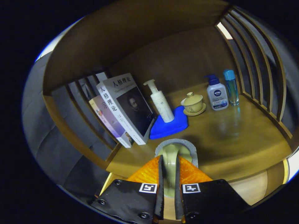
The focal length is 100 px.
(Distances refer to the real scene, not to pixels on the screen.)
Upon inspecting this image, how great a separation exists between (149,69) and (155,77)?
4.7cm

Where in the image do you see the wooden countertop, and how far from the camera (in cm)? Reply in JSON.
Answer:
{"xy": [234, 140], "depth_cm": 16.0}

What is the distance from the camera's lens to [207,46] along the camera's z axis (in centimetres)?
25.2

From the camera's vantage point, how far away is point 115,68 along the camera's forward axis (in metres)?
0.44

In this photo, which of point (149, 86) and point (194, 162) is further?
point (149, 86)

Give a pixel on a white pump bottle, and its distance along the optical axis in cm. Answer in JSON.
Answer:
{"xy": [160, 101], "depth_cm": 33.6}

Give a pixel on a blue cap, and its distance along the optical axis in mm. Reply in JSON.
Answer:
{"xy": [229, 75], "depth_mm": 210}

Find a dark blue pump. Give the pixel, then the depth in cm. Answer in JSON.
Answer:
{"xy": [216, 93], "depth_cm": 25.5}

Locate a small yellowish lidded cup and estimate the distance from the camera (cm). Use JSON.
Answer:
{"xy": [193, 104], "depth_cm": 30.2}

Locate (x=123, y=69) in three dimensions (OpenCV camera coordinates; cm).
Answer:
(-13.2, -22.4, 42.6)

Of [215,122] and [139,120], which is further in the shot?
[139,120]

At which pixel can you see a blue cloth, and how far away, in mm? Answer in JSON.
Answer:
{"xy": [166, 129], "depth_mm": 319}

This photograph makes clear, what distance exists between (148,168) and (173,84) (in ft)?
1.20

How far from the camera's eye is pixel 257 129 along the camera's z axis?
0.434ft

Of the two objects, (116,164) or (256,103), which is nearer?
(256,103)

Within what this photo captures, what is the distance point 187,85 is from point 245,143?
314mm

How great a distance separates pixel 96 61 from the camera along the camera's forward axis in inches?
11.44

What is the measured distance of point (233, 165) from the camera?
0.373 feet

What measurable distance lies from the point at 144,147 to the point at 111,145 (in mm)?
147

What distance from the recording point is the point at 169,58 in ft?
1.10

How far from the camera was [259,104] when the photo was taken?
0.16m

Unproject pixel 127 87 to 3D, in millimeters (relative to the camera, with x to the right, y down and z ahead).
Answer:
(-83, -100, 352)

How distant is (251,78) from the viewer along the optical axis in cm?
16.2
